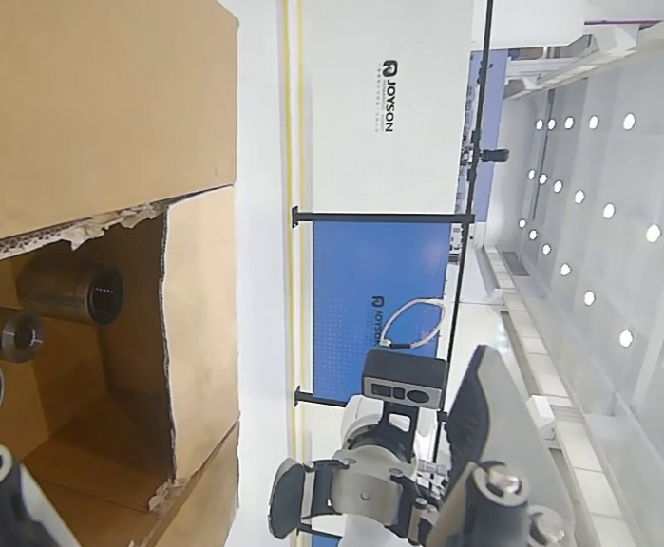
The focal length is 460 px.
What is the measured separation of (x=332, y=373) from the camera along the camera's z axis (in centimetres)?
353.1

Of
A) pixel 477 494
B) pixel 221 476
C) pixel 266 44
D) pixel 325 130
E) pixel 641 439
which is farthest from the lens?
pixel 641 439

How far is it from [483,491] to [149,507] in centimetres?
30.3

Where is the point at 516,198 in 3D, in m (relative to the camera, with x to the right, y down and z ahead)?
(2.701, -1.079, 7.400)

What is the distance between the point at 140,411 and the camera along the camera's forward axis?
1.363ft

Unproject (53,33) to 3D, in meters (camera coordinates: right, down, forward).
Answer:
(-0.098, -0.086, 0.156)

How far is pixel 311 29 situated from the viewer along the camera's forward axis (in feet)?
9.446

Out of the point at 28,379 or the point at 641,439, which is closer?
the point at 28,379

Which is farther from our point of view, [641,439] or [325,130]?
[641,439]

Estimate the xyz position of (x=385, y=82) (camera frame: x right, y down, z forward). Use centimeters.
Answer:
(29.8, -110.3, 286.4)

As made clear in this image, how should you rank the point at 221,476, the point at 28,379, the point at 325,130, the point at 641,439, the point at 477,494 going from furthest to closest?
the point at 641,439 → the point at 325,130 → the point at 221,476 → the point at 28,379 → the point at 477,494

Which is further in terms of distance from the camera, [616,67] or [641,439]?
[616,67]

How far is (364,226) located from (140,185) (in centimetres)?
297.6

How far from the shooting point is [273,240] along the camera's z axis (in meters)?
2.943

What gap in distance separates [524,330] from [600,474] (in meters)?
2.145

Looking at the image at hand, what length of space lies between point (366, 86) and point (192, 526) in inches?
113.66

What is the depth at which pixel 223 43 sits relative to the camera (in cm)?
30.9

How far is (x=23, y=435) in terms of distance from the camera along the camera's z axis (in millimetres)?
333

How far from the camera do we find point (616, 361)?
19.647 ft

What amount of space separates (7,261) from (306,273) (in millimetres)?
3035

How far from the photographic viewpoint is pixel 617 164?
256.83 inches

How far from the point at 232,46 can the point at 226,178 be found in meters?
0.087

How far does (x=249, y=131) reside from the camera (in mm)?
2431
